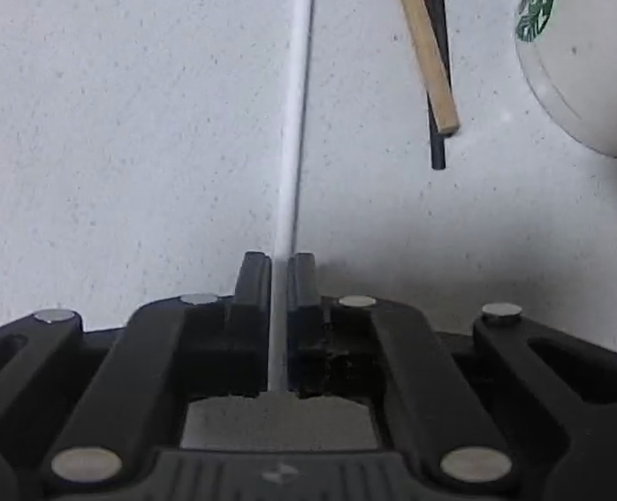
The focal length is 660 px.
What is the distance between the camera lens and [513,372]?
0.281ft

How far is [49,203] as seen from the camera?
0.18 metres

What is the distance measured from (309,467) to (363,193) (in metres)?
0.15

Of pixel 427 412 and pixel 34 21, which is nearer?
pixel 427 412

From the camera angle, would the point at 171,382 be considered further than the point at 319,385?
No

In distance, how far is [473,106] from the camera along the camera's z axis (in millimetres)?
232

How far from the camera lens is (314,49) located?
0.22m

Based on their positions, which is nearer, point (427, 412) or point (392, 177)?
point (427, 412)

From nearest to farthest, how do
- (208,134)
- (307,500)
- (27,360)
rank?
1. (307,500)
2. (27,360)
3. (208,134)

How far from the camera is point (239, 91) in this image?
0.674 ft

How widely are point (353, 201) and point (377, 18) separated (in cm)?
7.1

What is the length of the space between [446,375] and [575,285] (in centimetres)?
16.2

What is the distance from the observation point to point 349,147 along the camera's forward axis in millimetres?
213

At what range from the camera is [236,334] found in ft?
0.35

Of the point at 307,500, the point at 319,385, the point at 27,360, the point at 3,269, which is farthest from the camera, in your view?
the point at 3,269

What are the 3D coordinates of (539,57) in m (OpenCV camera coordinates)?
(0.088, -0.069, 0.232)

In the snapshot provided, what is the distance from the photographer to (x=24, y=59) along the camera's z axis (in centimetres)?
18.5

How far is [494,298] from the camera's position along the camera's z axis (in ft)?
0.71

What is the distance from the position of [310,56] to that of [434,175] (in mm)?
58

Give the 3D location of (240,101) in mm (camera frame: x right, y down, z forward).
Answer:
(-21, -47, 205)

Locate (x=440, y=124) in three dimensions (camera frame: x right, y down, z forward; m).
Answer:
(0.045, -0.042, 0.218)

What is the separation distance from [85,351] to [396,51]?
169 mm

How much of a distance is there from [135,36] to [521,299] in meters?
0.15
